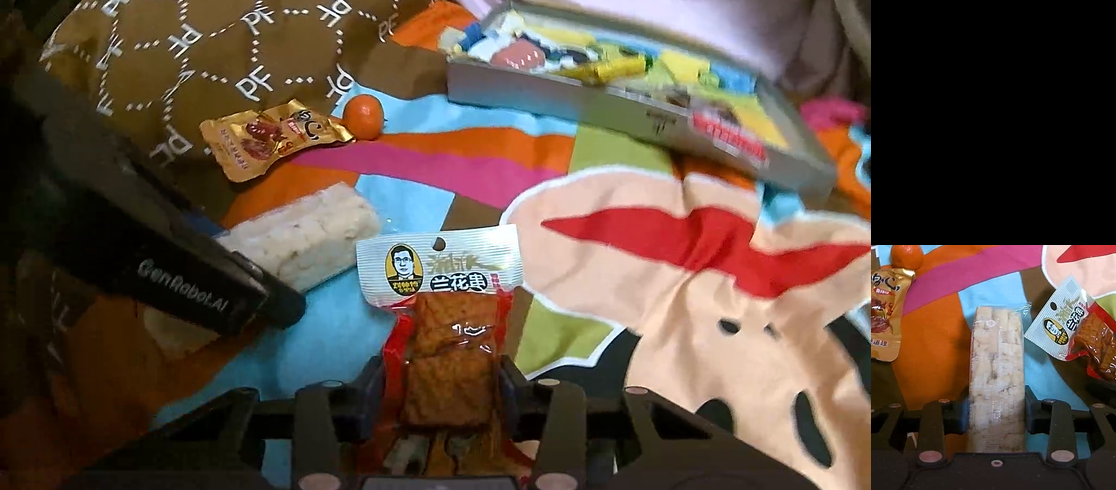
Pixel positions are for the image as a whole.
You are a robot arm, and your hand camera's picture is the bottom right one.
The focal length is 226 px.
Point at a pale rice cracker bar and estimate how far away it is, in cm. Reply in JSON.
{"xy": [996, 371], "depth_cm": 13.3}
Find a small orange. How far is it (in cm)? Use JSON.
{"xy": [906, 253], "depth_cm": 19.6}
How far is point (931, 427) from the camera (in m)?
0.077
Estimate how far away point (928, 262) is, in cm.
21.4
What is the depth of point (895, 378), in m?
0.162
